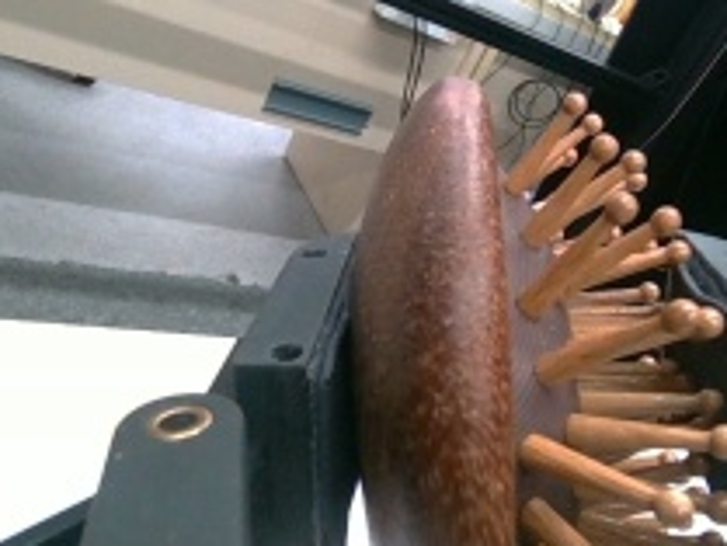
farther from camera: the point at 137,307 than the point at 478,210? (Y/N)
Y
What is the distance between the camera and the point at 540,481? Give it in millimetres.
90
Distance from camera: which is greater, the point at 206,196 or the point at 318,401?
point at 206,196
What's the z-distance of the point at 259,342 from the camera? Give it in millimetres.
87
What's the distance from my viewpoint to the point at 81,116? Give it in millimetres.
1831
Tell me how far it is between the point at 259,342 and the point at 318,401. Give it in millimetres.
10
